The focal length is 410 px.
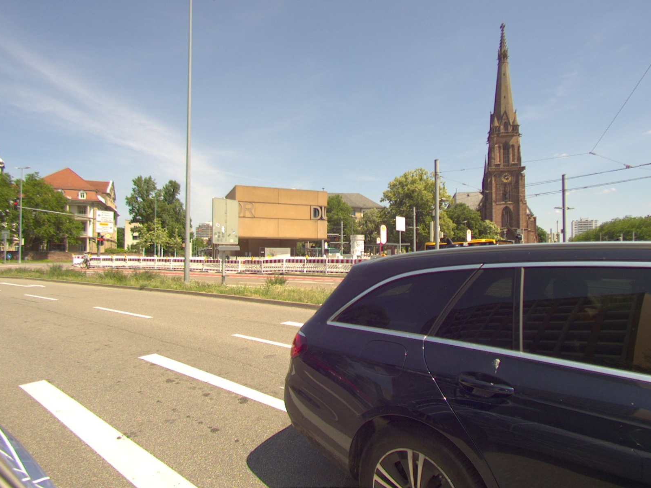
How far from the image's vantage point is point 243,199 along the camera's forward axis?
37.7 m

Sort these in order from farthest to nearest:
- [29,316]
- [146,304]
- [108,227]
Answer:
[108,227]
[146,304]
[29,316]

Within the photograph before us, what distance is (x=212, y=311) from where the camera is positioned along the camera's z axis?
989cm

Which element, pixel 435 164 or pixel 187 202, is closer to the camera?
pixel 187 202

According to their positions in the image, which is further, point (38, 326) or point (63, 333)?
point (38, 326)

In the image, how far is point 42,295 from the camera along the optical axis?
49.0 ft

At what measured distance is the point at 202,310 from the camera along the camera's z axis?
10.1 meters

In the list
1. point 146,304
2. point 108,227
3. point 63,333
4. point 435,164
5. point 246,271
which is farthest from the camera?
point 108,227

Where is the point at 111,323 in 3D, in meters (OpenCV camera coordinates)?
(-4.52, 1.61, 8.57)

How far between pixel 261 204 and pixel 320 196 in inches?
240

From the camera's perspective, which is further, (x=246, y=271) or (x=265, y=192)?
(x=265, y=192)

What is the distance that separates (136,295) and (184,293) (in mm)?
2021

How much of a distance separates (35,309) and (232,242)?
6295mm

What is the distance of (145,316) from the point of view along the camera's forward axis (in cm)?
948

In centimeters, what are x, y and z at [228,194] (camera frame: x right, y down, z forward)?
(-1012, -500, 4180)

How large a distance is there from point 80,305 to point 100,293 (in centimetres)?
402

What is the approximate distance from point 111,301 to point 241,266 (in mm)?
19395

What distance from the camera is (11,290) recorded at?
17.1 metres

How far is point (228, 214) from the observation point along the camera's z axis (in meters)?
15.0

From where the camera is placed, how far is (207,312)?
32.3ft

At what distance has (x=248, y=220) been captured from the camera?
37.9 m

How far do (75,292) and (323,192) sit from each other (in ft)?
89.2

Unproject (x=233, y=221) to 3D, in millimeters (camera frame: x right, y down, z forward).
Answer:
(-3470, -846, 15137)
